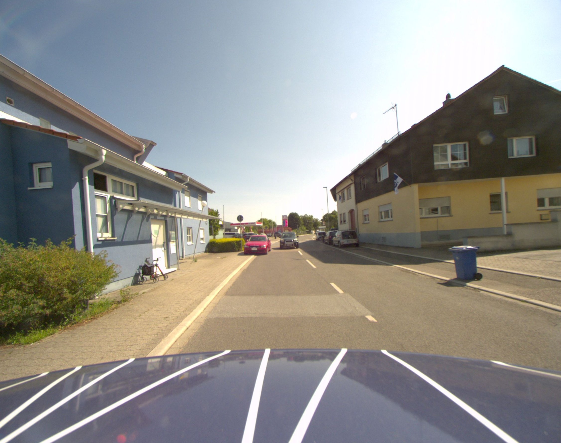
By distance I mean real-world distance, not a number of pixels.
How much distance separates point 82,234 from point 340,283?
24.2 feet

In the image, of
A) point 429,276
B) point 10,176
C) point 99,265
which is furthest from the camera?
point 429,276

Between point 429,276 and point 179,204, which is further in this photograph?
point 179,204

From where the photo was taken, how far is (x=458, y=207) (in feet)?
53.1

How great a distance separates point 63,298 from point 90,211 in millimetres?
2701

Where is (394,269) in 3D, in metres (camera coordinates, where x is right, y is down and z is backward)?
(4.64, 2.00, -9.41)

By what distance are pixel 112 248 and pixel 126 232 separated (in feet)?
2.54

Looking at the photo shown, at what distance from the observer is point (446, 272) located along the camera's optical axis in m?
8.13

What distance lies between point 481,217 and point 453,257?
12.6 m

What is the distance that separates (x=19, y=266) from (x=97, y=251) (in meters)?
2.60

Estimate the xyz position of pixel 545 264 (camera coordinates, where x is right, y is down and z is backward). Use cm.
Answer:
(895, 150, -812)

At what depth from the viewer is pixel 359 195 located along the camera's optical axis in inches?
933

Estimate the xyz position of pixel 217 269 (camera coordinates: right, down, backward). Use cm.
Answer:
(-305, 231, -1048)

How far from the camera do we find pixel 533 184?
51.4 ft

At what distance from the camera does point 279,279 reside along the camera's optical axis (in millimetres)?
8215

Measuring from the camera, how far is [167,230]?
9541 millimetres

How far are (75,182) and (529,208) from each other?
76.9ft

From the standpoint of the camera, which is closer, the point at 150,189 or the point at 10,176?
the point at 10,176

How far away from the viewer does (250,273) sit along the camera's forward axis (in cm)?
968

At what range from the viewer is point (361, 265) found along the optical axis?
10.8 metres

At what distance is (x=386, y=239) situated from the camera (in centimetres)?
1858

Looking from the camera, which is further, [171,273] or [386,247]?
[386,247]

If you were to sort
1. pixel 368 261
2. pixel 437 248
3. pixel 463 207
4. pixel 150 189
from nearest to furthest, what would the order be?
1. pixel 150 189
2. pixel 368 261
3. pixel 437 248
4. pixel 463 207
